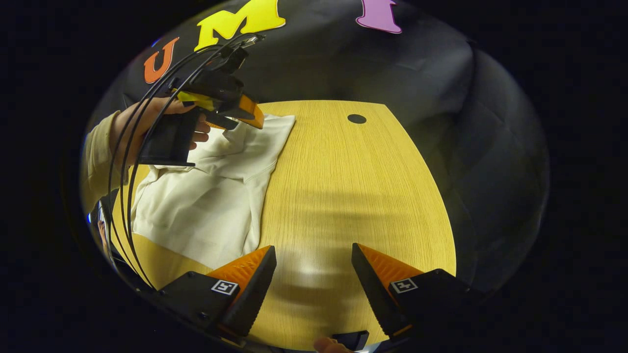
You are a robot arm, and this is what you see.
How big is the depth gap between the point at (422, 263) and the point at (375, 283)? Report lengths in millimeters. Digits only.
97

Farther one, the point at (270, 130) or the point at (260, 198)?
point at (270, 130)

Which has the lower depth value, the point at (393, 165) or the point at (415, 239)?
point at (415, 239)

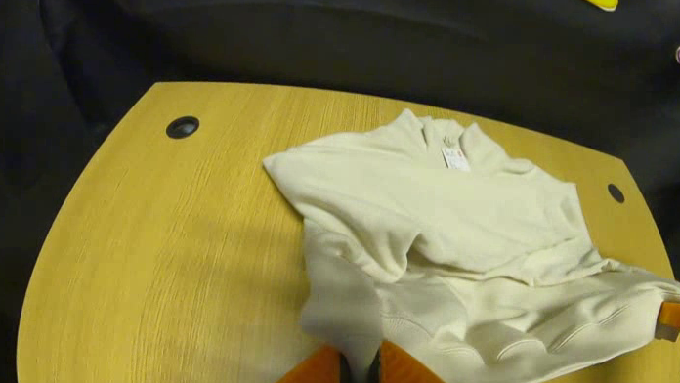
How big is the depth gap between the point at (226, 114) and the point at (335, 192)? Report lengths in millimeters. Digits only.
104

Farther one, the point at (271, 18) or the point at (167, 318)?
point at (271, 18)

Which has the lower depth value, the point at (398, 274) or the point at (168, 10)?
point at (398, 274)

